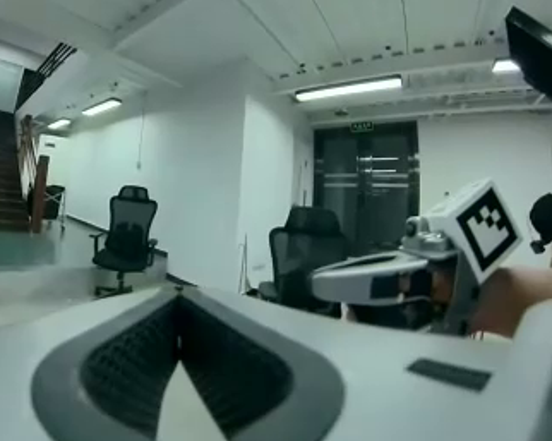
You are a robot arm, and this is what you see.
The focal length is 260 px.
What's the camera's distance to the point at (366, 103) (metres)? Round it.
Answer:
4.3
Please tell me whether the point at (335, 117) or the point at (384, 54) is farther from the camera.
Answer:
point at (335, 117)
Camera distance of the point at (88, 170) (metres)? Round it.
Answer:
4.3
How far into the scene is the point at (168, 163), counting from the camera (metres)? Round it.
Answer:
3.3
